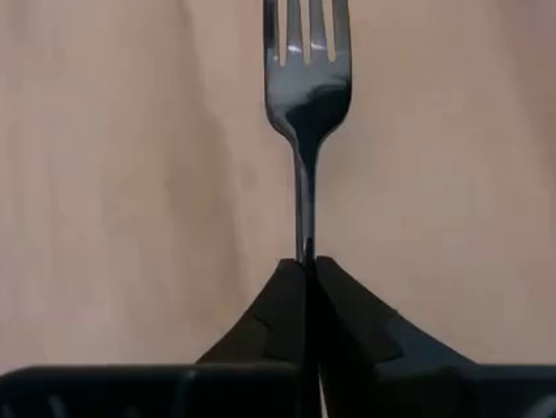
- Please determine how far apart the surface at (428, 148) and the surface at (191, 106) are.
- around 0.090 m
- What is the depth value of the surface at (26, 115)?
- around 0.168 m
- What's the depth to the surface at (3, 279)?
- around 0.154 m
